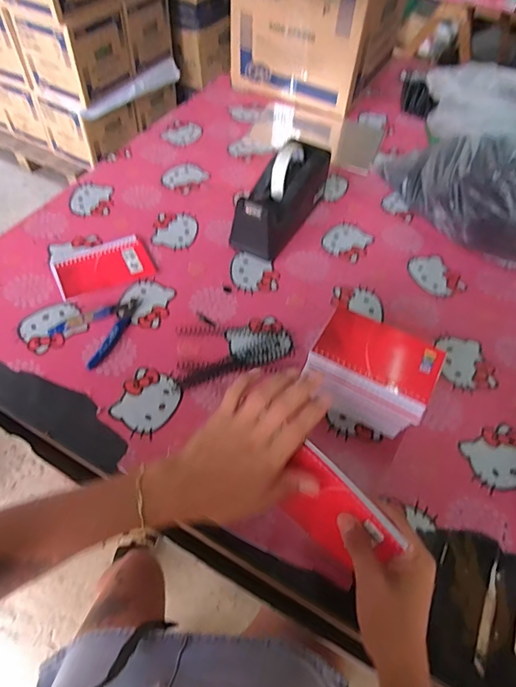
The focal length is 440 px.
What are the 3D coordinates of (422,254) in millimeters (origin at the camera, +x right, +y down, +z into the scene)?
(267, -145, 707)

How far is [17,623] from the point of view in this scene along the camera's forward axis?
44.72 inches

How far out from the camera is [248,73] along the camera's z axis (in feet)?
3.233

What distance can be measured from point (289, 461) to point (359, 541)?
8.7 centimetres

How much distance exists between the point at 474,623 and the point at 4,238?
0.781 metres

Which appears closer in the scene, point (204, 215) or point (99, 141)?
point (204, 215)

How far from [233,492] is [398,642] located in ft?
0.550

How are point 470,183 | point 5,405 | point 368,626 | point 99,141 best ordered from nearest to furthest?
point 368,626, point 5,405, point 470,183, point 99,141

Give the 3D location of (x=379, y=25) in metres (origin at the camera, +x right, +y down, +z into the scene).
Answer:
(0.245, -0.644, 0.880)

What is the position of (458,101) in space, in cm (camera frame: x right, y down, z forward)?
(31.3, -37.9, 68.2)

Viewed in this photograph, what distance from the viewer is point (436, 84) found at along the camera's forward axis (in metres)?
0.713

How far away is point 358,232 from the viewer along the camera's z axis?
73.1 centimetres

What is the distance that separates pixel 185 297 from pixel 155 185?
275mm

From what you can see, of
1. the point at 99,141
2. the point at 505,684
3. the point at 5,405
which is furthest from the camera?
the point at 99,141

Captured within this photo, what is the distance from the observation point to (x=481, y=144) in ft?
2.050

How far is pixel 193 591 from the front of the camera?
121.5 centimetres

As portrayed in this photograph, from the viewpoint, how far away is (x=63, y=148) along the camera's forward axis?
2.163 m

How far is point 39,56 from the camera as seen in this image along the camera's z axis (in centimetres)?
185.9

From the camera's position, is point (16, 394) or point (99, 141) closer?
point (16, 394)

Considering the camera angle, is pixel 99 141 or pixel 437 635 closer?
pixel 437 635

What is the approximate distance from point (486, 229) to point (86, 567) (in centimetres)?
125.3

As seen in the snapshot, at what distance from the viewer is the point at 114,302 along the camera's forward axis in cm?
61.1

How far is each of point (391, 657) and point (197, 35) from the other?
8.918 feet
